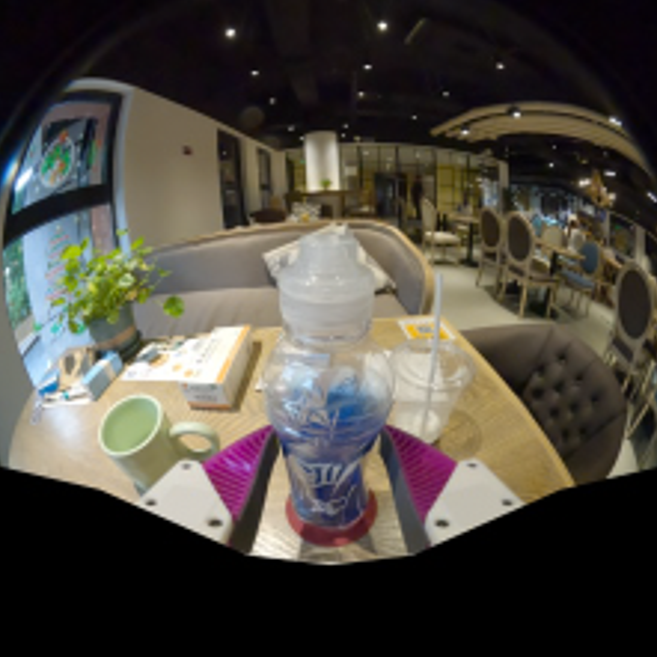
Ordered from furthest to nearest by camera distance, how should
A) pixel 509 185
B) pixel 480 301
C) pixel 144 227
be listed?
pixel 509 185
pixel 480 301
pixel 144 227

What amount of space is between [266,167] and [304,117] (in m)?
1.541

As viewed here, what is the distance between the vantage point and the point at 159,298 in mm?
1348

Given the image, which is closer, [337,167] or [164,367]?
[164,367]

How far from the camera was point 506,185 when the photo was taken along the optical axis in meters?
4.647

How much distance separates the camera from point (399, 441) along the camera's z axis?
11.7cm

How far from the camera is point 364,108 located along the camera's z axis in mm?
3436

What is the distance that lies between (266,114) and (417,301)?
460.1 cm

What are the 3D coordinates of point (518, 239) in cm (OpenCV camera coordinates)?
(174.3, -82.1, 178.9)

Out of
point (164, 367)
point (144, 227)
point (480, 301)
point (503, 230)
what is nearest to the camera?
point (164, 367)

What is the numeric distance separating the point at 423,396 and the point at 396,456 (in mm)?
141

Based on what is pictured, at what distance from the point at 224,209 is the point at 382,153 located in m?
4.008

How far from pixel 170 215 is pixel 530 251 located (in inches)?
130.65

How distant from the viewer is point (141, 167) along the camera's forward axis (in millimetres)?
1346

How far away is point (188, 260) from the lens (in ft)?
4.379

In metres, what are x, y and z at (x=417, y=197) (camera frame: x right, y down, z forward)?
(2.130, -3.141, 5.404)

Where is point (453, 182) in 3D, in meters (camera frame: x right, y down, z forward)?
(3.086, -3.621, 5.138)

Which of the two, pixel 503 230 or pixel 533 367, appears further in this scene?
pixel 503 230

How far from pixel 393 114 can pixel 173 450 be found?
5.603m

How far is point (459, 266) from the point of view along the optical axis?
141.97 inches

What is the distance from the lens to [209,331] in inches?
40.54

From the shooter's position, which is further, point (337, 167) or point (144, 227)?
point (337, 167)

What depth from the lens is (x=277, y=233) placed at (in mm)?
1348
